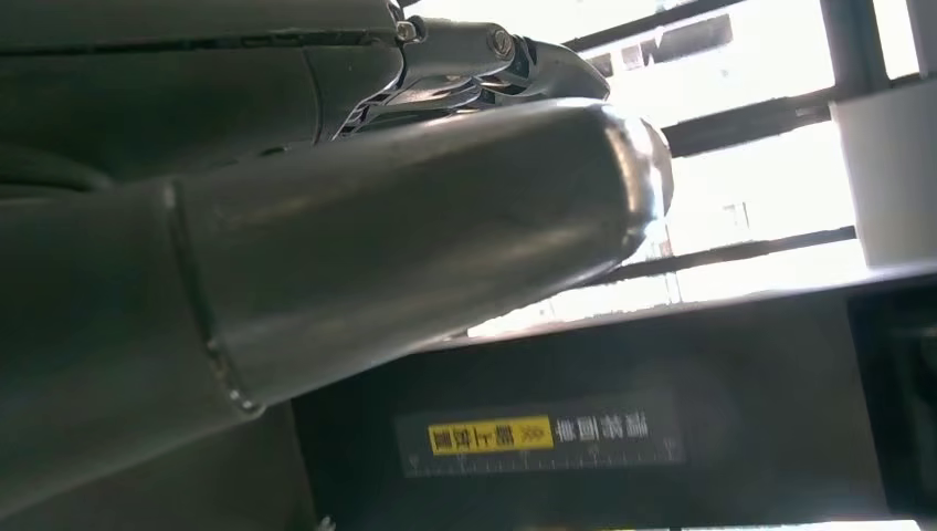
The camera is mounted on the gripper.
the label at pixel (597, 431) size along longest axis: 206 millimeters
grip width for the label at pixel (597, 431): 48 millimeters
